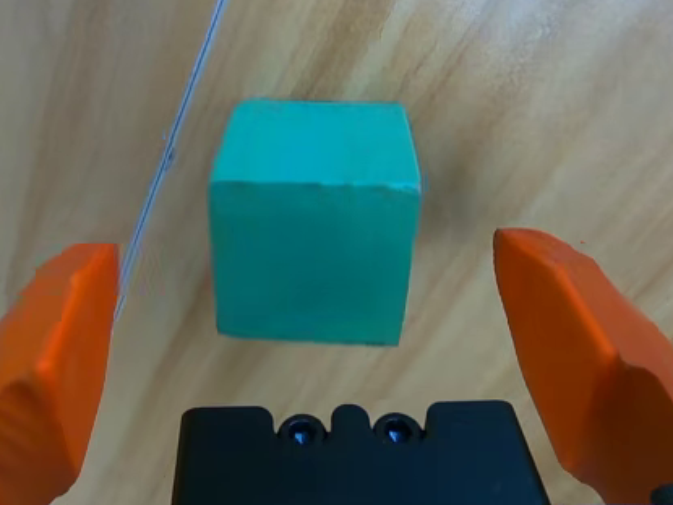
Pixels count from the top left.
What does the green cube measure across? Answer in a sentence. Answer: For the green cube, the width is 39 mm.
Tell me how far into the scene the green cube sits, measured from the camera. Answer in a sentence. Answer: In this image, the depth of the green cube is roughly 119 mm.
